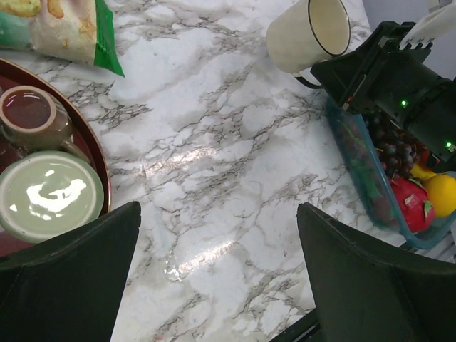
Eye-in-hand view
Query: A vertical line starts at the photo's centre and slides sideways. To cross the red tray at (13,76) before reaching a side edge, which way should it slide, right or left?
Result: left
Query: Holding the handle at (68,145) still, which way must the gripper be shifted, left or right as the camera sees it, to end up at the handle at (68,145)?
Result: left
